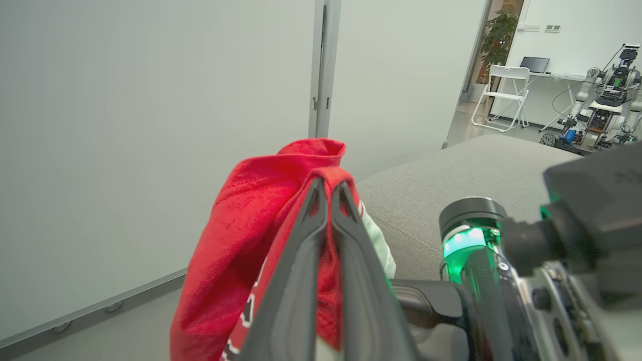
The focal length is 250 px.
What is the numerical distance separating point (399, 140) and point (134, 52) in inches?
38.11

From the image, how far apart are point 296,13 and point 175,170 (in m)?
0.457

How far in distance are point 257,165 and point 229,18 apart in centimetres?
49.7

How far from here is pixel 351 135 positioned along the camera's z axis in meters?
0.871

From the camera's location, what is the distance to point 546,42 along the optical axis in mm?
3110

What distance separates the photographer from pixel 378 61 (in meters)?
0.826

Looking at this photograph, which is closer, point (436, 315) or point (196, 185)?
point (436, 315)

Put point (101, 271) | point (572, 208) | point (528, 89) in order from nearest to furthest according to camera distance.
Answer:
point (572, 208)
point (101, 271)
point (528, 89)

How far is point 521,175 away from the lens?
0.643 metres

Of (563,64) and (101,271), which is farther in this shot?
(563,64)

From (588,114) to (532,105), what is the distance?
5.519ft

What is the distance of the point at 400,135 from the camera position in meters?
1.091

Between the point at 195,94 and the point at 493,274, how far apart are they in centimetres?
55.5

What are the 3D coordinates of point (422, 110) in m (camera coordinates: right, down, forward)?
(0.461, -0.280, 1.129)

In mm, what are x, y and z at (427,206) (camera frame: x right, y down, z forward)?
(206, 70, 480)

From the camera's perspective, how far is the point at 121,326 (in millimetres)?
538

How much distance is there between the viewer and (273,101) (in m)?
0.625

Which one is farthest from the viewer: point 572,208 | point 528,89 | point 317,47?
point 528,89

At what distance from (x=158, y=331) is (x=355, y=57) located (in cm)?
89.3

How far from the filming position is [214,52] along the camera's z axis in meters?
0.493

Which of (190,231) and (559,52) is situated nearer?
(190,231)

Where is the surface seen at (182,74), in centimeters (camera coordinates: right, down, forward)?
(-27.3, -18.8, 46.9)

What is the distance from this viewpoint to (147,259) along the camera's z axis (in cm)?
55.2
